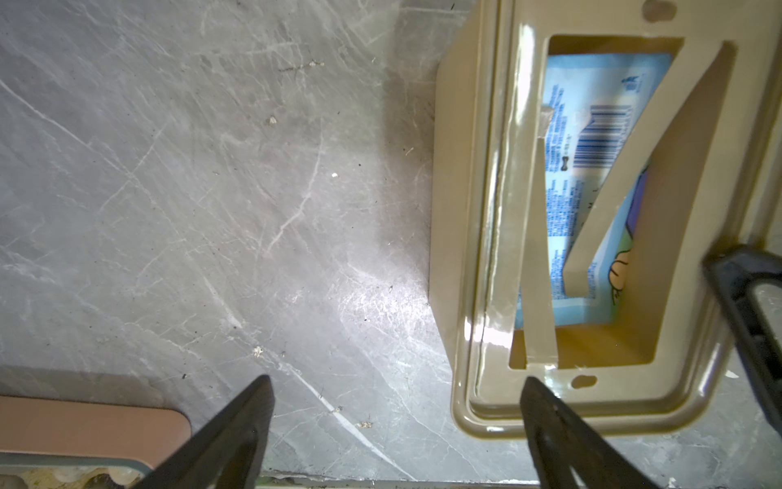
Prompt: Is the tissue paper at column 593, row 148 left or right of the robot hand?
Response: Right.

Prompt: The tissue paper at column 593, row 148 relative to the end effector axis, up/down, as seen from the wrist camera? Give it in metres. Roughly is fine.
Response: Up by 0.07 m.

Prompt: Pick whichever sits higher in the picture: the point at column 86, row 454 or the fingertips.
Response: The fingertips.

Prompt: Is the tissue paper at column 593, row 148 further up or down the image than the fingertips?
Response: Up.

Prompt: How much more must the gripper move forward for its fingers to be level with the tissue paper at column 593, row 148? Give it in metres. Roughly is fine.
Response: 0.07 m.

